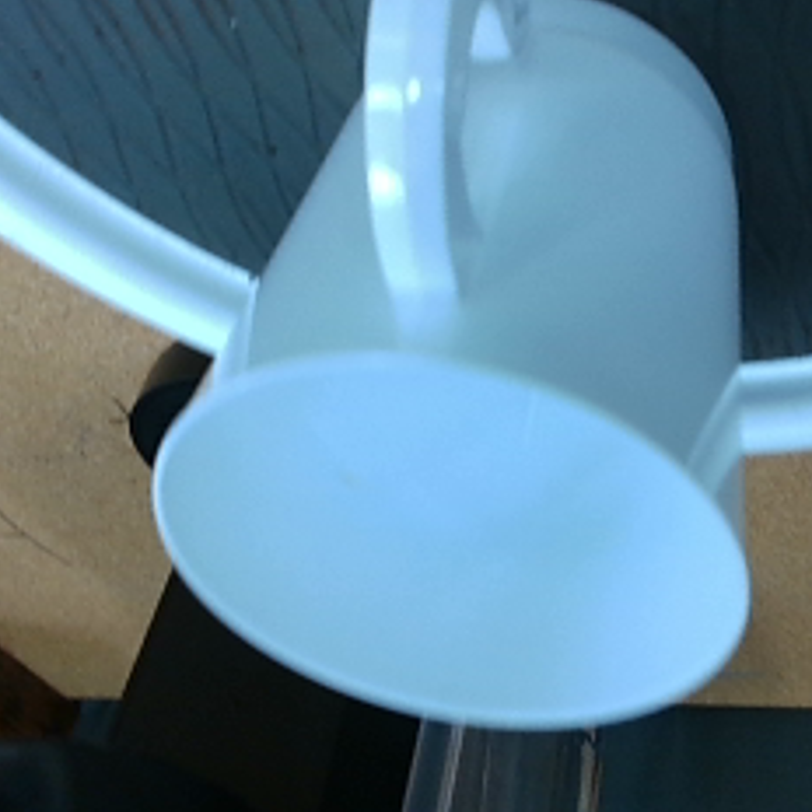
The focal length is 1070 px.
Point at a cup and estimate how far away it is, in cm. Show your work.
Location: (530, 540)
Edges: (377, 703), (678, 52)
Apparent size = √((678 - 377)² + (703 - 52)²) = 717 px
True size ≈ 10.7 cm
Distance from the camera = focal length × true size / apparent size = 1070 × 10.7 / 717 = 16.0 cm
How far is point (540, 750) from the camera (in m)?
0.546
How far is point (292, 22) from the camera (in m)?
0.174
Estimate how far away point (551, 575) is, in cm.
15.9
